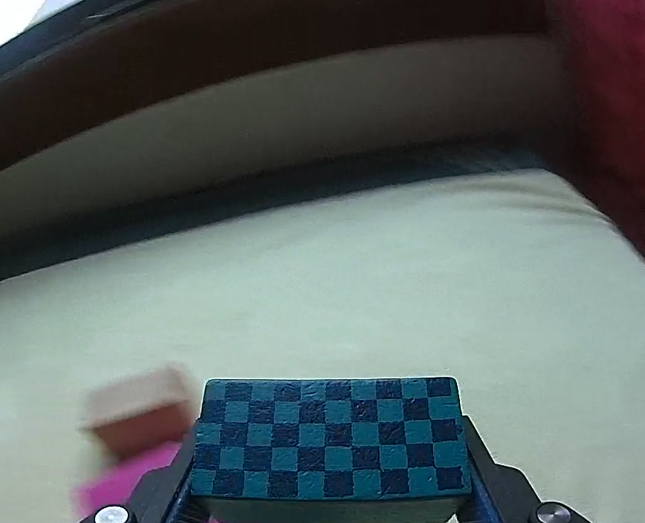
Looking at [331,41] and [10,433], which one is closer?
[10,433]

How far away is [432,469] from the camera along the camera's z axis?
88mm

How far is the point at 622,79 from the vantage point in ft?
1.037

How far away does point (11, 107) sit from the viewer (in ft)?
1.510

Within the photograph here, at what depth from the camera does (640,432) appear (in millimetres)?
169

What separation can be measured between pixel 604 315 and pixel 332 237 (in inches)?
8.38

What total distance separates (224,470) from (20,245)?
23.31 inches

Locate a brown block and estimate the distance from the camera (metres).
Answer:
[140,409], 0.218 metres

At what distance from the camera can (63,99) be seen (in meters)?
0.465

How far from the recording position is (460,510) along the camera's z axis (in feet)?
0.299

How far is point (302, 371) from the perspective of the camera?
0.838 feet

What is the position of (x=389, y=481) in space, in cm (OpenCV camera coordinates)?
(1.4, 4.5, 8.7)

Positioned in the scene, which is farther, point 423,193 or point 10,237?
point 10,237

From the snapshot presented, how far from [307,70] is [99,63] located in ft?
0.779

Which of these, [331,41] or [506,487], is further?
[331,41]

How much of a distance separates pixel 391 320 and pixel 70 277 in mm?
333

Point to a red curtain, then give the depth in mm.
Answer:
[616,9], 283 mm

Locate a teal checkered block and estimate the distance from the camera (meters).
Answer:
[330,446], 0.093 meters

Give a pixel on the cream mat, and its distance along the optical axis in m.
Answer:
[408, 291], 0.295 m

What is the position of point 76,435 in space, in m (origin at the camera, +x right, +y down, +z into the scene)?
(-0.154, 0.103, 0.242)

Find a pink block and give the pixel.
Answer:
[118,487]

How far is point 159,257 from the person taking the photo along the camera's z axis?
1.344 ft
